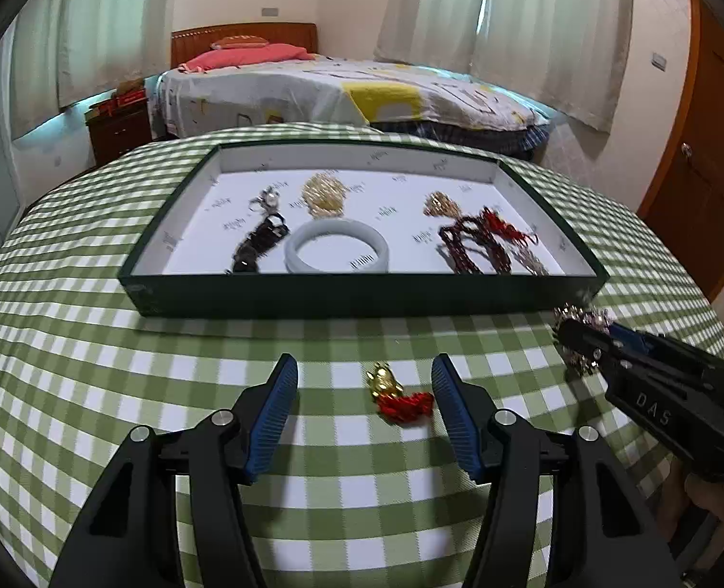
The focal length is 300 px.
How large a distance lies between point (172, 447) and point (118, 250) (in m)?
0.211

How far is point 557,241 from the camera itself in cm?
22.7

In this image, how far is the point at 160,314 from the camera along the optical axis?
148 millimetres

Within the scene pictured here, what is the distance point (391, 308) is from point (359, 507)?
0.341 ft

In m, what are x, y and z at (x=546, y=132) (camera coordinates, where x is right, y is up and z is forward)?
(1.033, 0.901, 1.228)

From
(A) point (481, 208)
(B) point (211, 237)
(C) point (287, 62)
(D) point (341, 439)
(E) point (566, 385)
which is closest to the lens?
(D) point (341, 439)

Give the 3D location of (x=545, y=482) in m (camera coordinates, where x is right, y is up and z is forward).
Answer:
(0.090, -0.094, 0.103)

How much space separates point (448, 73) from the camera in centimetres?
143.8

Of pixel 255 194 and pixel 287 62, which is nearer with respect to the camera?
pixel 255 194

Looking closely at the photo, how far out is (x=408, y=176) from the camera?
0.306 metres

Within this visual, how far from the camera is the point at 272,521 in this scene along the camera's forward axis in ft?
0.291

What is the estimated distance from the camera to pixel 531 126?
1123 mm

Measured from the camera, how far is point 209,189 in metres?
0.254

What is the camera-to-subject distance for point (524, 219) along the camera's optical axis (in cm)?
27.3

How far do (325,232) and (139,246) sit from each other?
134 millimetres

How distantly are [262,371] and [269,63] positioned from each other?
6.913 feet

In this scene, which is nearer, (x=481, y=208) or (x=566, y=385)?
(x=566, y=385)
